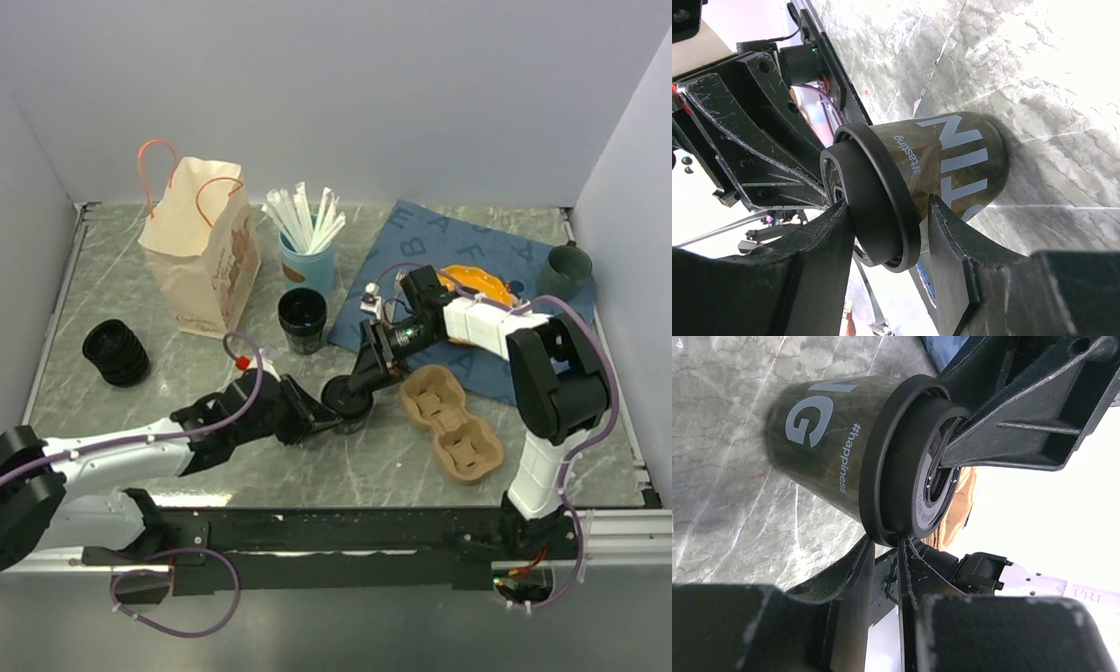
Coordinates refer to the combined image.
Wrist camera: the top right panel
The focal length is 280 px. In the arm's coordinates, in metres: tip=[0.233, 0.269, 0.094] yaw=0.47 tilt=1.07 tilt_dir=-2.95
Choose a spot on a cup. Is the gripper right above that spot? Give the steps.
Cup: at (952, 161)
Spot straight below the gripper: (1003, 158)
Gap right in the image ≈ 0.007 m (as if seen from straight overhead; perspective puts the point's pixel left of the landing spot)
Gap up in the image ≈ 0.019 m
Image right, in the arm's axes = (cos(yaw), sin(yaw)) = (cos(0.47), sin(0.47)) = (0.892, 0.453)
Image up, in the arm's axes = (-sin(yaw), cos(yaw)) = (-0.453, 0.892)
Move = gap right * image right + gap up * image up = 0.007 * (0.892, 0.453) + 0.019 * (-0.453, 0.892) = (-0.002, 0.020) m
Target = tip + move = (0.233, 0.269) + (-0.002, 0.020) = (0.231, 0.289) m
Length of the move = sqrt((-0.002)^2 + 0.020^2) = 0.02010 m
Lined up (within 0.02 m)? 0.02010 >= 0.02, so no
